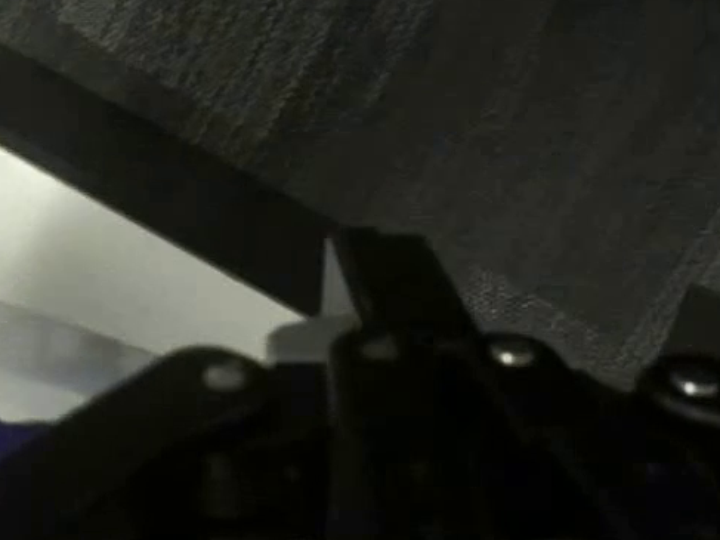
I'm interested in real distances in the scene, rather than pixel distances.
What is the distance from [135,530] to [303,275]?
0.618 meters

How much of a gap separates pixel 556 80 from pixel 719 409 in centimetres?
99.9

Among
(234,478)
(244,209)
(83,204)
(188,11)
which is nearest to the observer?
(234,478)

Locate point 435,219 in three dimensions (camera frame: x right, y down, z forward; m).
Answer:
(0.072, -0.050, 1.104)

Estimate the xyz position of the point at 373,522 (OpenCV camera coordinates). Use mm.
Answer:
(1, 21, 92)

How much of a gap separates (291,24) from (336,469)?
98.9 centimetres

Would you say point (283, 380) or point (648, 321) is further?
point (648, 321)

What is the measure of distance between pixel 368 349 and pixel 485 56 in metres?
0.982

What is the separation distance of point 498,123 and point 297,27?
21.7 centimetres

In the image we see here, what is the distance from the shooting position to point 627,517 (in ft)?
0.316

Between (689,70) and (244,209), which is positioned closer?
(244,209)

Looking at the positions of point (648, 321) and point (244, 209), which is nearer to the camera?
point (244, 209)

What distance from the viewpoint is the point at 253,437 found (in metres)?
0.118

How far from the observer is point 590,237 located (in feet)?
3.688

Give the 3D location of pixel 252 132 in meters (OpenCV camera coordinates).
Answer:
(-0.107, -0.136, 1.070)

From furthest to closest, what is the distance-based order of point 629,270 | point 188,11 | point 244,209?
1. point 629,270
2. point 188,11
3. point 244,209

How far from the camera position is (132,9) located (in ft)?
3.393

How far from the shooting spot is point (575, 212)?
1118mm

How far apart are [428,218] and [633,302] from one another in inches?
8.71

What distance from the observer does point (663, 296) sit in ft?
3.752

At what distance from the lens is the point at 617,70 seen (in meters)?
1.095

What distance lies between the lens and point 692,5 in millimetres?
1091

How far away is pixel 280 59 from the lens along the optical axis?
1059mm
